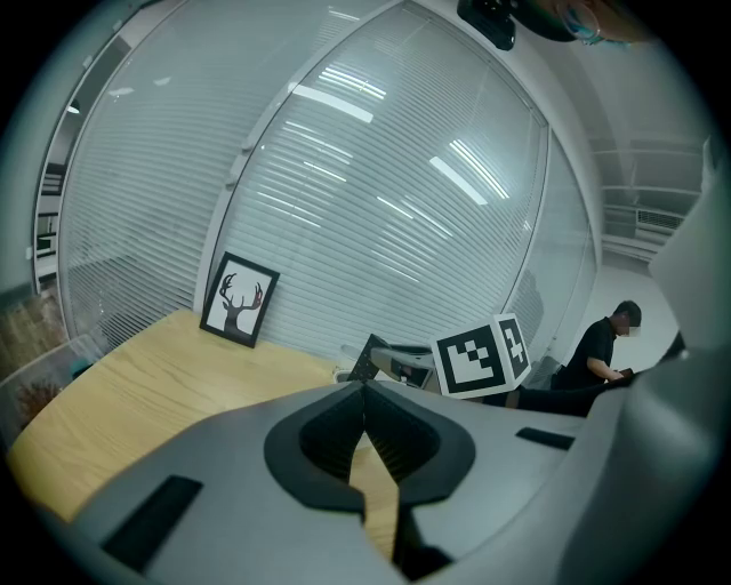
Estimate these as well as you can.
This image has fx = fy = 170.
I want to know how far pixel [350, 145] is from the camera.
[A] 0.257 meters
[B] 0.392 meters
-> B
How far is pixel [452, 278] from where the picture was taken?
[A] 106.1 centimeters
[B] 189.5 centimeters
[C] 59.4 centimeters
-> C
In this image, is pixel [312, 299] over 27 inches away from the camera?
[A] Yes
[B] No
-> B
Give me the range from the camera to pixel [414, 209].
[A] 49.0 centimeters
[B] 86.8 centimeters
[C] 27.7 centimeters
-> A
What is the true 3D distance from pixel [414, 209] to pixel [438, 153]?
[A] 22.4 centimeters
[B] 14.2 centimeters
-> A
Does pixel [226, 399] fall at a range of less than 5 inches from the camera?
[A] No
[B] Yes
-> A
